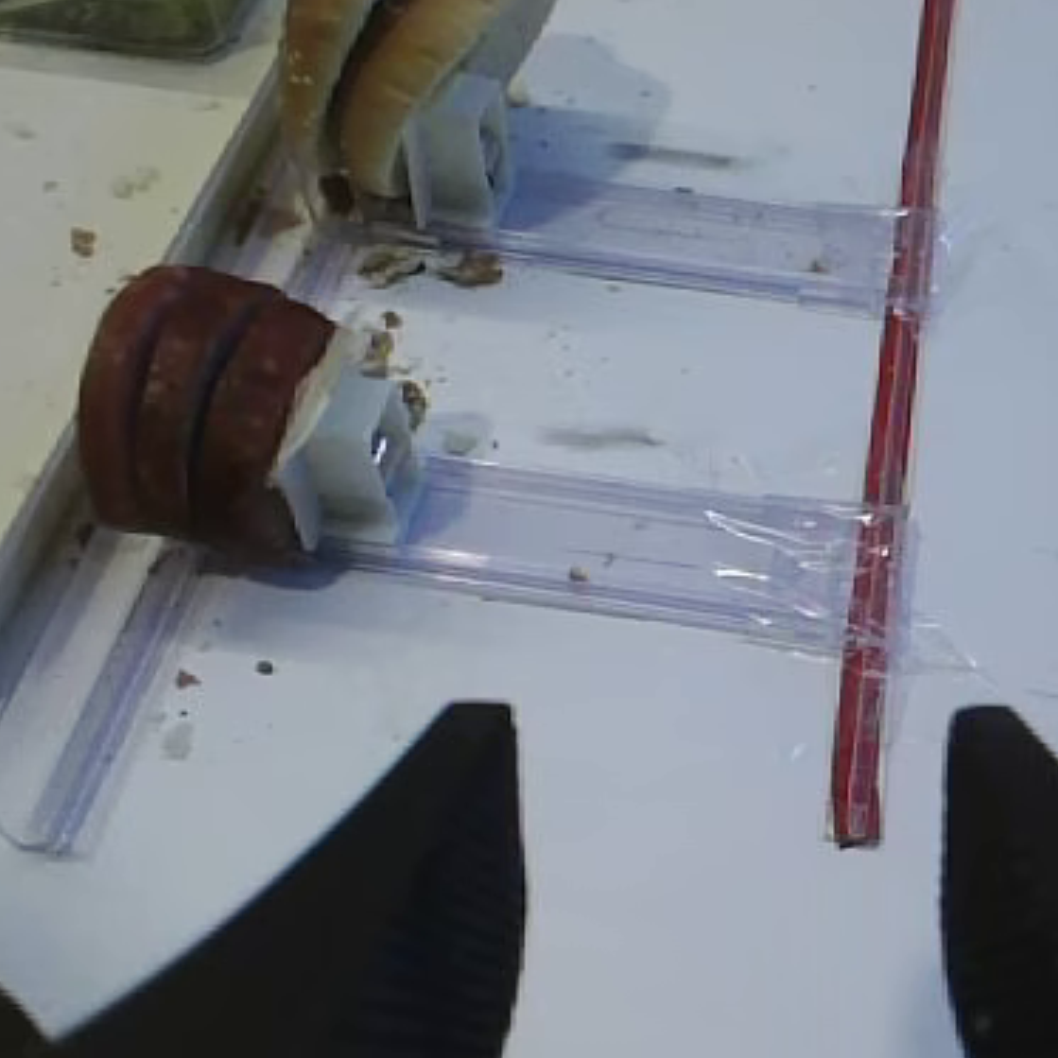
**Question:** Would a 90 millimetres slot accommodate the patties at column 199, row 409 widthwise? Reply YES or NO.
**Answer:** YES

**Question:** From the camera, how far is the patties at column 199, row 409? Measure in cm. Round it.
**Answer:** 29 centimetres

